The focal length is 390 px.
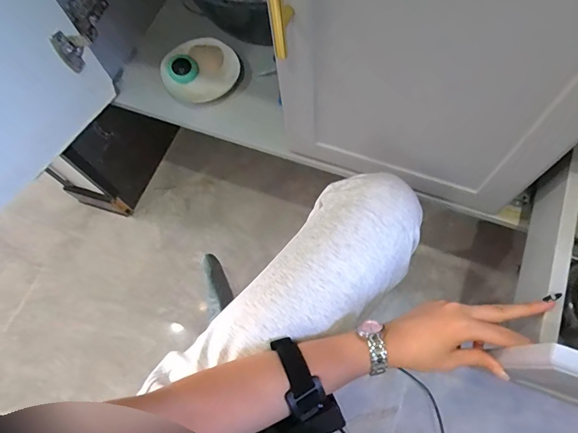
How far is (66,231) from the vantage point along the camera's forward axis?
925 mm

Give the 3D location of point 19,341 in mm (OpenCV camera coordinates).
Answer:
(-544, 254, 838)

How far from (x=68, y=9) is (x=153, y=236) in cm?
46.0

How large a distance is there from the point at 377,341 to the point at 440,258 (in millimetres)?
484

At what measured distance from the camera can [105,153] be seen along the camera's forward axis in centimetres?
75.7

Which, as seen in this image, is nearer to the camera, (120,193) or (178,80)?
(178,80)

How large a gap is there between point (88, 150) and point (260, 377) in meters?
0.529

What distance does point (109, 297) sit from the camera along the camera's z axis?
856mm

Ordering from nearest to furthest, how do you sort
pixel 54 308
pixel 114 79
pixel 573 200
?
pixel 573 200
pixel 114 79
pixel 54 308

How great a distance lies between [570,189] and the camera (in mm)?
416

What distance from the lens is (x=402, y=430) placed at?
2.306 ft

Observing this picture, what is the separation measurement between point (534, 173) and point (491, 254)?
0.422 meters

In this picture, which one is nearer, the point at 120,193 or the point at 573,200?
the point at 573,200

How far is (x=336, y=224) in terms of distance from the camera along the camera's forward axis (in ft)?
1.372

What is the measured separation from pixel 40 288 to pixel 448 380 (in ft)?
2.804

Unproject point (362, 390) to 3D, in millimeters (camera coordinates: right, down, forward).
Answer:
(140, 327, 727)

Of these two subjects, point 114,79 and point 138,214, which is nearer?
point 114,79

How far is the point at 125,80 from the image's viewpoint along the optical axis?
2.171 ft

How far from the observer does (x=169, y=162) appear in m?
0.939

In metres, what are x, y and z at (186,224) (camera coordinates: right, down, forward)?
(-0.225, 0.019, 0.891)

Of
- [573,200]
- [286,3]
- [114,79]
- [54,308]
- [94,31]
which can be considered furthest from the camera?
[54,308]

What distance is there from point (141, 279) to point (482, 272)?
72.2cm

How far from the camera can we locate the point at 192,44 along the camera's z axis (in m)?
0.647
